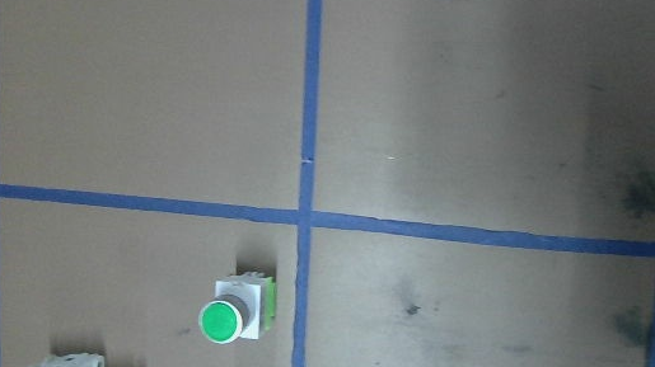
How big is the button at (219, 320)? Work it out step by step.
True span: about 2.7 cm
Opposite edges: (205, 306), (235, 337)
Span in pixels = sqrt((235 - 205)^2 + (337 - 306)^2) = 43 px
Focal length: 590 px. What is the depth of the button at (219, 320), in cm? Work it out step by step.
Depth = focal length * true span / span in pixels = 590 * 2.7 / 43 = 37.0 cm
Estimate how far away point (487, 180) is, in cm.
39.4
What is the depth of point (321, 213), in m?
0.408
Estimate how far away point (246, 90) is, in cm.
40.6
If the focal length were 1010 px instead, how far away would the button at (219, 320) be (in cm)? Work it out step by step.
Depth = focal length * true span / span in pixels = 1010 * 2.7 / 43 = 63.4 cm
